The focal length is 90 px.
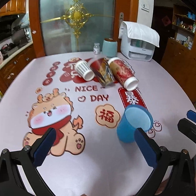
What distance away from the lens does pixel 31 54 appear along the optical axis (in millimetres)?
1517

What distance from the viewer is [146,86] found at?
0.42m

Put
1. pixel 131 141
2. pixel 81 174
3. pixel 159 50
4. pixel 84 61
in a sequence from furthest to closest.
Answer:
1. pixel 159 50
2. pixel 84 61
3. pixel 131 141
4. pixel 81 174

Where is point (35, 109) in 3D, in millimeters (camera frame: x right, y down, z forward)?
(-237, 43, 293)

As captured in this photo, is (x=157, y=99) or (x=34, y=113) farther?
(x=157, y=99)

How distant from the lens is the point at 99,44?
61.9cm

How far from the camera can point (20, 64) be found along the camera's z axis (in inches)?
45.52

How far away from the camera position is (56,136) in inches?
9.36

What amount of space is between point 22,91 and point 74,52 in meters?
0.57

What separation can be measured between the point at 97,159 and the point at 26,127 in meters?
0.26

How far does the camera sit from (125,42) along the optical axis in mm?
582

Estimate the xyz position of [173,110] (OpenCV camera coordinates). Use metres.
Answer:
(0.356, 0.053, 0.329)

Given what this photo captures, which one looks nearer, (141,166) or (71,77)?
(141,166)

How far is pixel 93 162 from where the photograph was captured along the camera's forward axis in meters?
0.20

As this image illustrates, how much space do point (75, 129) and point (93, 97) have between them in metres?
0.14

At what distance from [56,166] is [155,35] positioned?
91.1cm

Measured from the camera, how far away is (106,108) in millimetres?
320

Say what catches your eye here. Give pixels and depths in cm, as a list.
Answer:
- white cloth (139, 32): 46.6 cm
